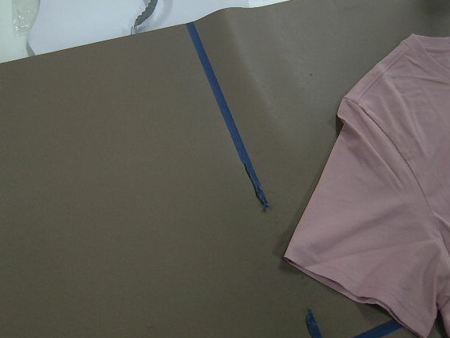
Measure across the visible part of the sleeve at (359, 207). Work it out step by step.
True span: about 13.8 cm
Edge pixels: (315, 191), (437, 236)
Span in pixels = sqrt((437 - 315)^2 + (236 - 191)^2) = 130 px
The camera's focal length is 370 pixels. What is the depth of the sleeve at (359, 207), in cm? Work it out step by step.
Depth = focal length * true span / span in pixels = 370 * 13.8 / 130 = 39.3 cm
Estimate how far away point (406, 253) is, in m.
0.386
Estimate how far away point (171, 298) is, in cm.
35.0
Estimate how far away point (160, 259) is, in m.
0.362
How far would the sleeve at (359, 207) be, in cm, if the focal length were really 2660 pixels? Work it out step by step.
Depth = focal length * true span / span in pixels = 2660 * 13.8 / 130 = 282.4 cm
